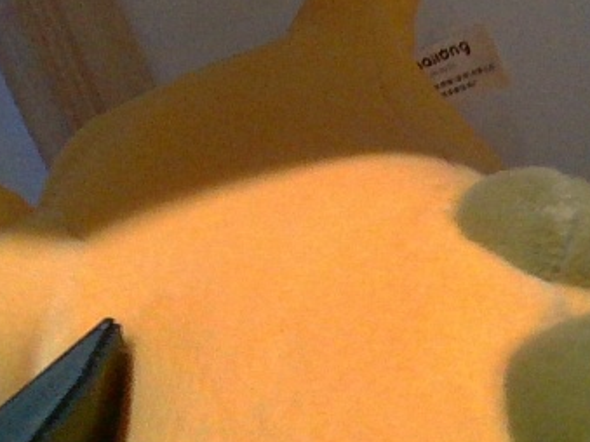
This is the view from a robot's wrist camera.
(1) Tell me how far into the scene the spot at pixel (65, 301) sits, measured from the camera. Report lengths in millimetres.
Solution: ~114 millimetres
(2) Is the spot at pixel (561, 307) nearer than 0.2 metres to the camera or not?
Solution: yes
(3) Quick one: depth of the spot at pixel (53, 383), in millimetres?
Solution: ~83 millimetres
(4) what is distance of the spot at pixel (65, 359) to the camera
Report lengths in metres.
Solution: ~0.088 metres
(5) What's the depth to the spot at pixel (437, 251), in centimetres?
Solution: ~8.5 centimetres
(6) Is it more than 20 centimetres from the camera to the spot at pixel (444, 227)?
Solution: no
